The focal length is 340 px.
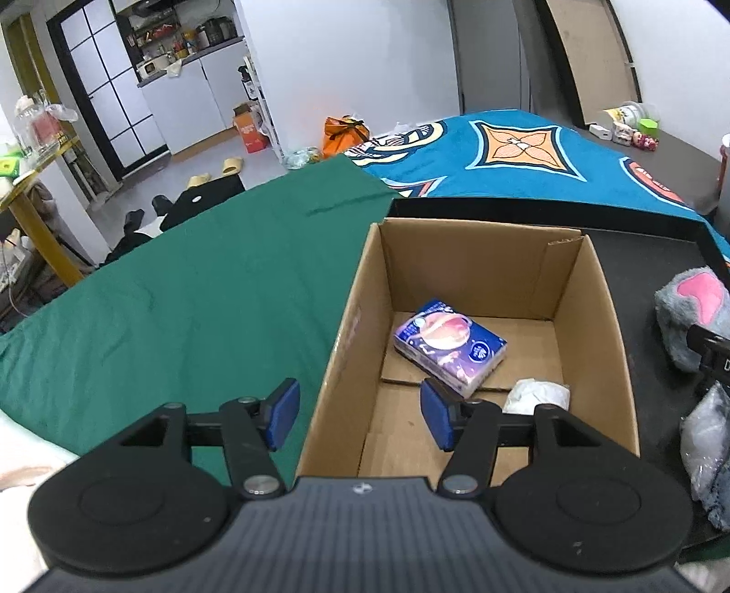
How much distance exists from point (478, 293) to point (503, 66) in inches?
53.69

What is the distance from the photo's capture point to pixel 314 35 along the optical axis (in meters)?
1.08

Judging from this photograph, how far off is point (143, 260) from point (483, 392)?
0.55 meters

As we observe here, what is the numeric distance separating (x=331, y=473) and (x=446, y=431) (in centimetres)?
9.1

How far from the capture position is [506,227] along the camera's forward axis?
0.21 m

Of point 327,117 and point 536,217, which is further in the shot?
point 327,117

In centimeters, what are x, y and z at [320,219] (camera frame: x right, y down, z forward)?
(-5.6, -11.5, 45.0)

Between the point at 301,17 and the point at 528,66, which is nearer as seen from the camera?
the point at 528,66

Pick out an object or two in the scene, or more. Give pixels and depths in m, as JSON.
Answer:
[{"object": "green sheet", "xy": [183, 297], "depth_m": 0.413}]

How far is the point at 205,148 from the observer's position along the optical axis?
7.306 feet

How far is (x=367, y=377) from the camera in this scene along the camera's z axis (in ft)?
0.72

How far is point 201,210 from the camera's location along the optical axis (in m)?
1.04

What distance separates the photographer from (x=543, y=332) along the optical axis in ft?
0.82

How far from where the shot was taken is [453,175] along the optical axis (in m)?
0.46

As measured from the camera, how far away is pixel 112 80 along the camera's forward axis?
1.82 meters

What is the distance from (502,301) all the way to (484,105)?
59.38 inches

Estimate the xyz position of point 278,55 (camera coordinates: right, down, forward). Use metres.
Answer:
(-0.345, -1.039, 1.111)

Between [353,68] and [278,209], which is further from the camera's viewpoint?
[353,68]
